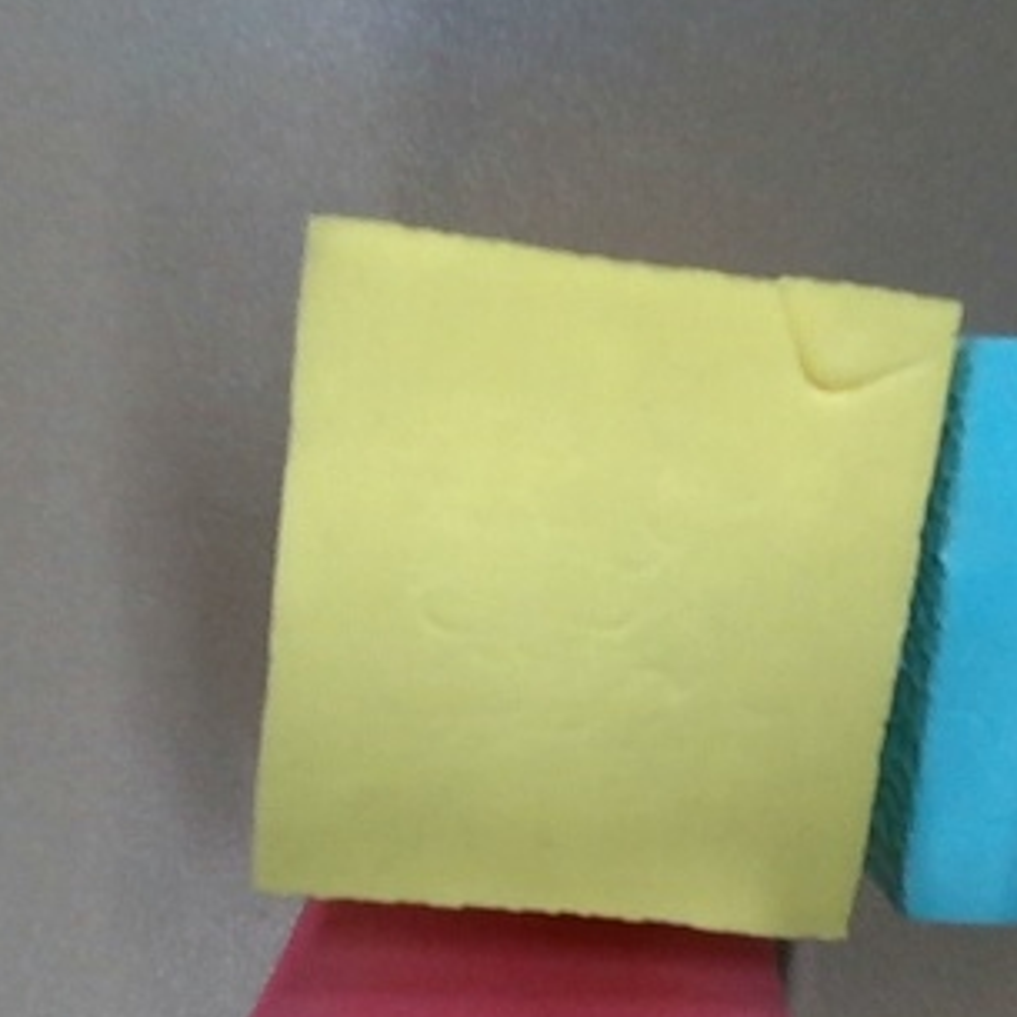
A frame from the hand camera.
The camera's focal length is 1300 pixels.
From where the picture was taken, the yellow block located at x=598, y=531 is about 117 mm away.
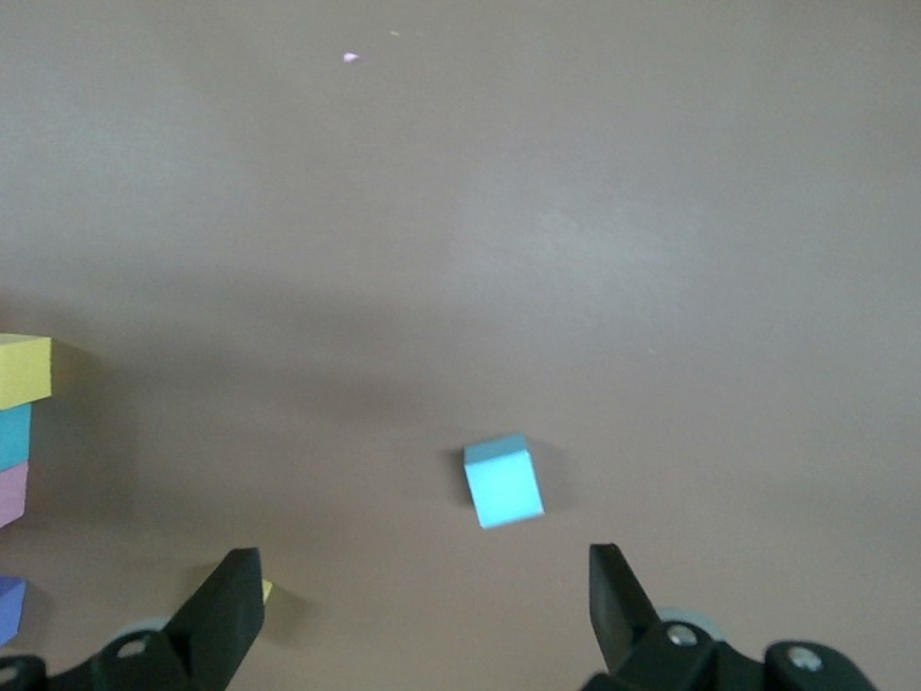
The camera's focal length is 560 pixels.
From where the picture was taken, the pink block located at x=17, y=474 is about 552 mm away.
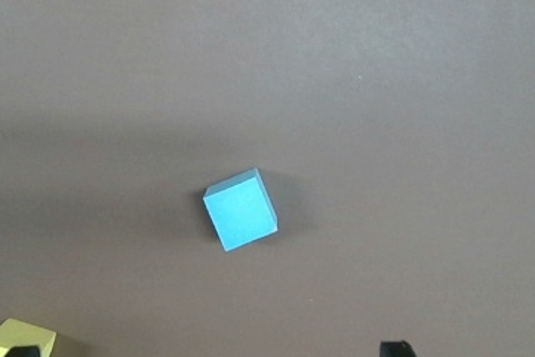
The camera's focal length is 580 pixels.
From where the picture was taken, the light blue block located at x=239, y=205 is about 586 mm away.
